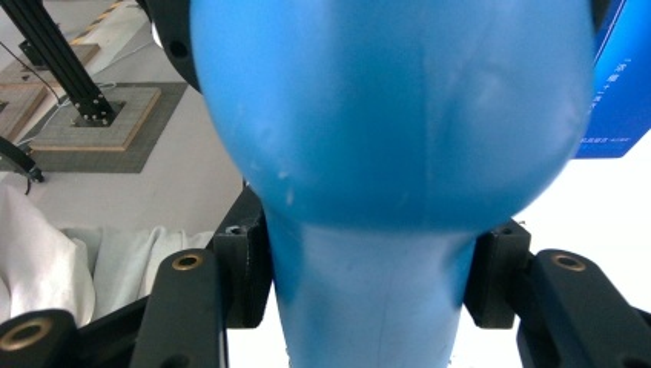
From the lens, the point at 231,200 is about 111 cm away.
From the lens, the bottle near 384,98 is about 4 cm away.
From the lens, the point at 255,336 is about 25 cm away.
From the lens, the point at 108,109 is about 142 cm away.
From the lens, the point at 74,129 is about 138 cm away.
From the lens, the point at 324,184 is about 5 cm away.
